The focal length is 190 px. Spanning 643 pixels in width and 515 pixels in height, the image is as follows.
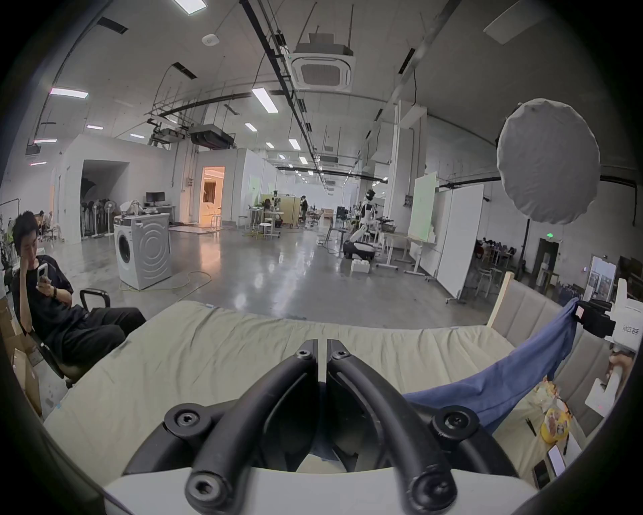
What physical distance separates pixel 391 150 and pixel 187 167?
7.313 meters

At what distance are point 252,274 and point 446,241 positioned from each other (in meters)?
3.319

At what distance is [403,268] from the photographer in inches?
154.18

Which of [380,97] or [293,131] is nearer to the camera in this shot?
[380,97]

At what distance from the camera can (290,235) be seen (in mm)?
6001

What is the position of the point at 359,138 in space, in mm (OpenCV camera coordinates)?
(1477, -4706, 6446)

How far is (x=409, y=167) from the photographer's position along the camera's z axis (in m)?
5.129

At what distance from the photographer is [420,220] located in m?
3.709

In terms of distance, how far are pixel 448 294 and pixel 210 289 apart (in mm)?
3538

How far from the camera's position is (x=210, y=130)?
448.9cm

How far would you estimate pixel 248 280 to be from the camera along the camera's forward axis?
8.058 ft

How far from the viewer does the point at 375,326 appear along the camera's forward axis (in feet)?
5.772

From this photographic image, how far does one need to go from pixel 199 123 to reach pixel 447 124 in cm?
900.9

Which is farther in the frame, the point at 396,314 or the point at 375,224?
the point at 375,224

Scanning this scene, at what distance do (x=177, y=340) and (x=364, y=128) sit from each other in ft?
25.363

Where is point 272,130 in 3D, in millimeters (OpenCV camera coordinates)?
(-1900, -4882, 6088)

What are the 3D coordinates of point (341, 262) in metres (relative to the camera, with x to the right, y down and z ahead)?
(0.399, 0.089, 3.867)

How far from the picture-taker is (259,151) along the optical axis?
6.688 meters

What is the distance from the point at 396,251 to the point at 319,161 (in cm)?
465.6

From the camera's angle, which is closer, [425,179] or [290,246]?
[425,179]

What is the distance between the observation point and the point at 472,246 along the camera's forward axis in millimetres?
2145

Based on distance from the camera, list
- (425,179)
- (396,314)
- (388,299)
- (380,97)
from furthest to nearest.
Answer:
(380,97) → (425,179) → (388,299) → (396,314)

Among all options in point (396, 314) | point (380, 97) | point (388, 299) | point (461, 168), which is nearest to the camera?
point (396, 314)
